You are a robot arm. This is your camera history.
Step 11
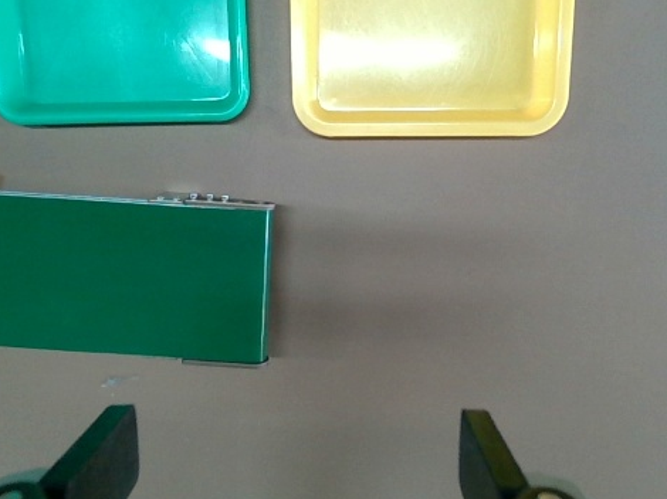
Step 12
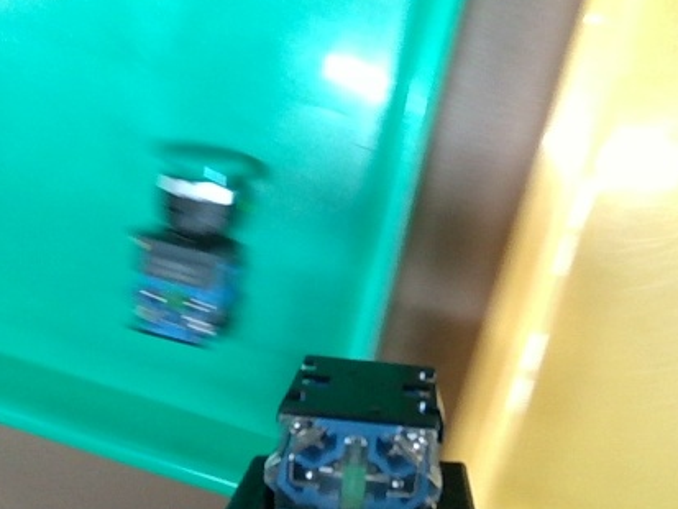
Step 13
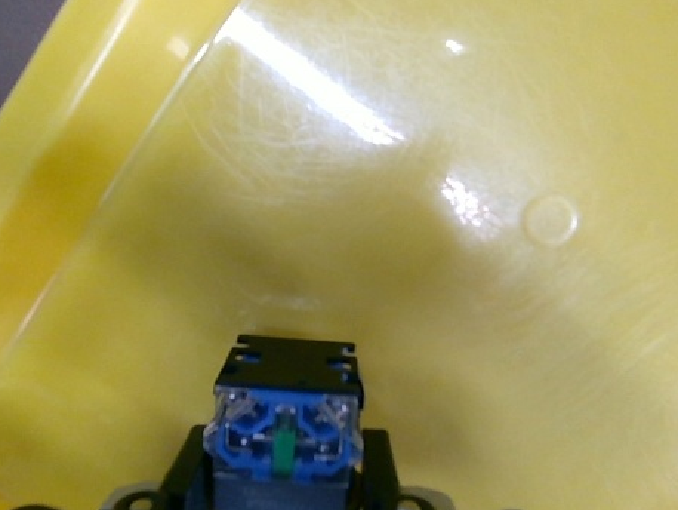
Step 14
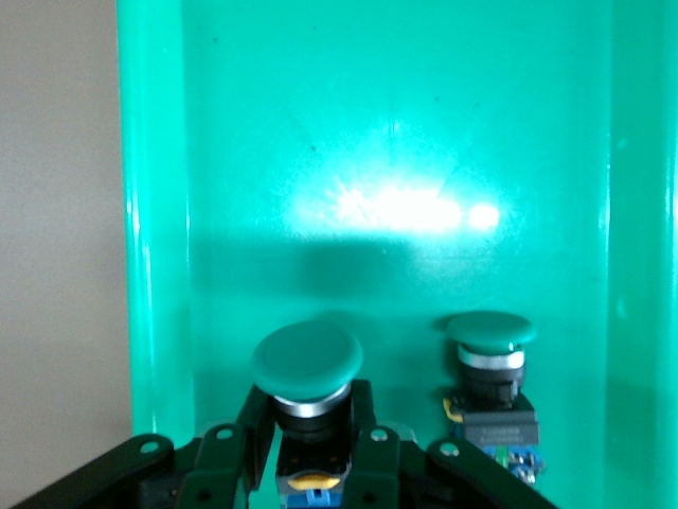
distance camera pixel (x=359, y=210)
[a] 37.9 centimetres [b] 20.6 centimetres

b

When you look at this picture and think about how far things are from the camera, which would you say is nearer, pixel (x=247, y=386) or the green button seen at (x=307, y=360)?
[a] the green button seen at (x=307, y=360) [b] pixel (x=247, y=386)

a

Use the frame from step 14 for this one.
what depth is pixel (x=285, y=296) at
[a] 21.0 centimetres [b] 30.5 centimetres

a

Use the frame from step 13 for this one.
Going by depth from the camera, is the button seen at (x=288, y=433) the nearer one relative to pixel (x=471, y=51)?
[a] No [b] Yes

b

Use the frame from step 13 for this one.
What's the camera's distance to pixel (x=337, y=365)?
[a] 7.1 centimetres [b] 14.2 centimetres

b

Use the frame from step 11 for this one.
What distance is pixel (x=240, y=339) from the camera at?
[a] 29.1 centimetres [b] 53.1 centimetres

b

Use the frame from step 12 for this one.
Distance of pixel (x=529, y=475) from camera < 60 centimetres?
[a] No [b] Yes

b

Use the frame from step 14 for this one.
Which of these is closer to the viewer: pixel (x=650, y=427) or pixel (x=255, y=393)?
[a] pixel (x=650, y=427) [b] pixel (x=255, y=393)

b

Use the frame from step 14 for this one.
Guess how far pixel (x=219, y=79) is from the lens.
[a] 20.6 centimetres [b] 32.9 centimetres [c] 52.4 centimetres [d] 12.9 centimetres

a

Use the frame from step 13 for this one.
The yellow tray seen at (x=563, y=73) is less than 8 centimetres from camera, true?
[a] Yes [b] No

b

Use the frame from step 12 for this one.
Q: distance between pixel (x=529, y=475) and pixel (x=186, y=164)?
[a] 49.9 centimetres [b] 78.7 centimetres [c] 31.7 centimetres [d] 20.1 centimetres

d

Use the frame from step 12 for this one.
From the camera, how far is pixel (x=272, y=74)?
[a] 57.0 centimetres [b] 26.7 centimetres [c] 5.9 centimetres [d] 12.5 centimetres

b

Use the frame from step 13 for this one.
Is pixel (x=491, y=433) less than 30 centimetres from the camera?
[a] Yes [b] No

a

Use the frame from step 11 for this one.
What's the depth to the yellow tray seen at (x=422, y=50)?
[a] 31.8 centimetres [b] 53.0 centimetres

b

